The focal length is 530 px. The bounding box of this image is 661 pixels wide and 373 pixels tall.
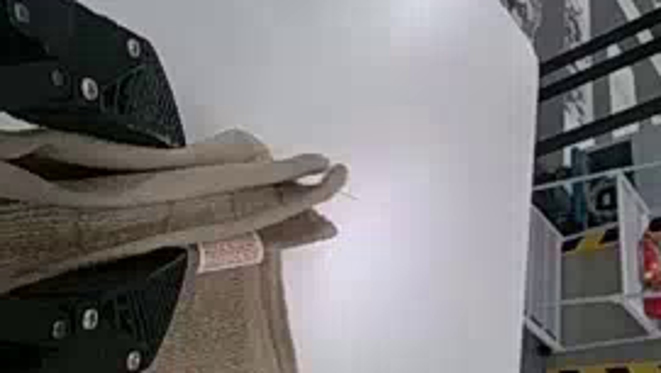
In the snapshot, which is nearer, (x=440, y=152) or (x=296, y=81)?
(x=296, y=81)

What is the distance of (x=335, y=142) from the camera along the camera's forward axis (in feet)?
1.300

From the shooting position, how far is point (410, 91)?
0.483 metres

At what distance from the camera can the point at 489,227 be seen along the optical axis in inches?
19.80

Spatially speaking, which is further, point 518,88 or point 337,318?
point 518,88

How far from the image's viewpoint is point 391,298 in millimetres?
384

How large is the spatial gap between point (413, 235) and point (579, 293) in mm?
2032

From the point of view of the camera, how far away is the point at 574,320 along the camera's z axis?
6.749ft

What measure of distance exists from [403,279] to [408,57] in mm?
216

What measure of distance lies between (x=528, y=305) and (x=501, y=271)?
1.655m

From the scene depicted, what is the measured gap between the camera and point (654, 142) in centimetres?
229.8

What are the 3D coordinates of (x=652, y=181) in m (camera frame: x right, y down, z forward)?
(1.393, -0.021, 2.185)

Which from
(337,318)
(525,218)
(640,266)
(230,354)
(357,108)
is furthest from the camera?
(640,266)

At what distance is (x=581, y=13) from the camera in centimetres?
371.3

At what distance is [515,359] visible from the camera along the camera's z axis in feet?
1.533

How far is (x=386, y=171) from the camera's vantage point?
0.425 m

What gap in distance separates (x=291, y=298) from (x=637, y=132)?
2570 mm

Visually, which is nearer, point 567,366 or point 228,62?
point 228,62

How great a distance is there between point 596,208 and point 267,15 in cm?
240.6

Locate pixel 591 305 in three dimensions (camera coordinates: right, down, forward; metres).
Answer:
(1.047, 0.480, 2.033)

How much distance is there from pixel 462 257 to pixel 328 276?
0.524 ft

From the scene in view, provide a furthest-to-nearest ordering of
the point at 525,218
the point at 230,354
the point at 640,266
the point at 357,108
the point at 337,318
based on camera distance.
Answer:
the point at 640,266, the point at 525,218, the point at 357,108, the point at 337,318, the point at 230,354

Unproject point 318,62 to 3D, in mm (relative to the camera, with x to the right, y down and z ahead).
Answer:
(-8, -95, 410)
